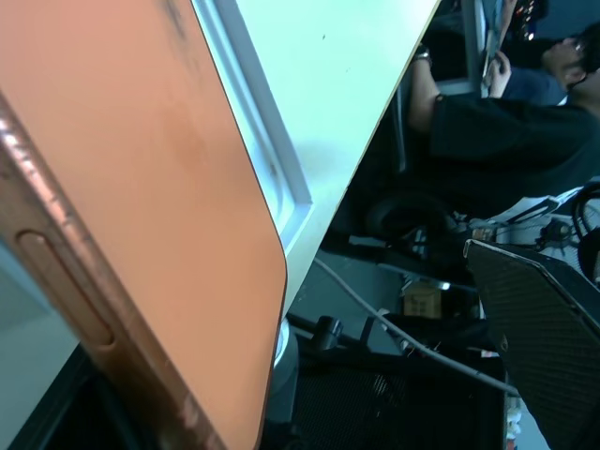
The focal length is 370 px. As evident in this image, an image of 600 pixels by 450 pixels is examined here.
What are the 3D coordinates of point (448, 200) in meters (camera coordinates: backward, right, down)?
(-0.818, 0.337, -0.052)

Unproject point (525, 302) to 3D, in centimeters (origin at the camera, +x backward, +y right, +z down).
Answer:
(-7.4, 4.7, 1.6)

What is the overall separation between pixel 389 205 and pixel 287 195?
2.336ft

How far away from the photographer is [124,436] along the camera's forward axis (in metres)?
0.055

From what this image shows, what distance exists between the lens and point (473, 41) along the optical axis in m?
1.018

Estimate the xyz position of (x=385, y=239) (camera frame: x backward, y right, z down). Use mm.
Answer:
(-941, 225, 40)

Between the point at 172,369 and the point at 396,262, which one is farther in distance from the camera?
the point at 396,262

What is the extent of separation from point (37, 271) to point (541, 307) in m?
0.086

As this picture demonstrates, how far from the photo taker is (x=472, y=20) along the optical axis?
3.291 feet

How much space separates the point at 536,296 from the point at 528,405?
0.022 metres

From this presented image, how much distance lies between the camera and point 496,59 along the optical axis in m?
1.053

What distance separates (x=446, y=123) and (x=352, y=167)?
63.0 centimetres

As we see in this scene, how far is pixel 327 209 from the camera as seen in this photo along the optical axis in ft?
0.746

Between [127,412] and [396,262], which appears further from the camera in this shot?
[396,262]

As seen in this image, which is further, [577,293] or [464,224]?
[464,224]

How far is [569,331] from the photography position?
0.206ft

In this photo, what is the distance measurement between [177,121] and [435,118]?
801 millimetres

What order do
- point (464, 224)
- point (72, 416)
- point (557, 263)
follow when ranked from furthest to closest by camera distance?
1. point (464, 224)
2. point (557, 263)
3. point (72, 416)

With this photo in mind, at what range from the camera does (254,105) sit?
0.170 m

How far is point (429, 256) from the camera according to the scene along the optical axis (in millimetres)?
876

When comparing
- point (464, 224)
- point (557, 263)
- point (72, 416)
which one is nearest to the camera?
point (72, 416)

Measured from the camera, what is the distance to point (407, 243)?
925 millimetres
